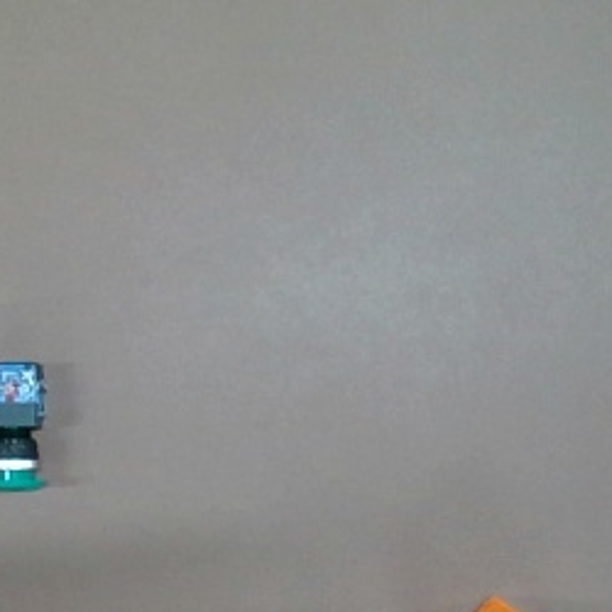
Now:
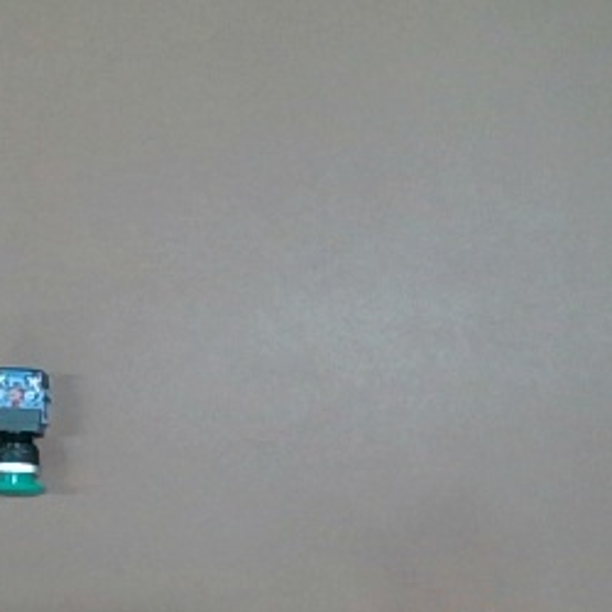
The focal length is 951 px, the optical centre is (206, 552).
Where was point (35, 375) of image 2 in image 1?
[28, 368]
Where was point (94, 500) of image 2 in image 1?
[96, 491]
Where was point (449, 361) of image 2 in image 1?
[456, 328]
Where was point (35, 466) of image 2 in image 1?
[34, 460]
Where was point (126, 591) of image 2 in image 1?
[134, 581]
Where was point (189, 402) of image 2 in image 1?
[188, 385]
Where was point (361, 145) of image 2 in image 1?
[355, 104]
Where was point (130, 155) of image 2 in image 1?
[113, 129]
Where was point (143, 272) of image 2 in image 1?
[133, 253]
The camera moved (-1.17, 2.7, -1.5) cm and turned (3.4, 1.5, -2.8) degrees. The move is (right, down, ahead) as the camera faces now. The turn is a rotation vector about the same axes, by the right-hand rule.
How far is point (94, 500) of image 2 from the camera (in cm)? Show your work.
In image 1: (96, 491)
Lens distortion: small
Corrected for the turn = (96, 491) rotated by (-3.4, -1.5, 2.8) degrees = (73, 541)
Parallax in y = 541 - 500 = 41 px
Pixels from centre = 541 - 552 = -11 px
Depth = (focal length × move down - pixels from centre × move ahead) / parallax = (951 × 2.7 - (-11) × (-1.5)) / 41 = (2567.7 - 16.5) / 41 = 2551.2 / 41 = 62.2 cm
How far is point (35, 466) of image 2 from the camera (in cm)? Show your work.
In image 1: (34, 460)
Lens distortion: small
Corrected for the turn = (34, 460) rotated by (-3.4, -1.5, 2.8) degrees = (12, 507)
Parallax in y = 507 - 466 = 41 px
Pixels from centre = 507 - 552 = -45 px
Depth = (focal length × move down - pixels from centre × move ahead) / parallax = (951 × 2.7 - (-45) × (-1.5)) / 41 = (2567.7 - 67.5) / 41 = 2500.2 / 41 = 61.0 cm
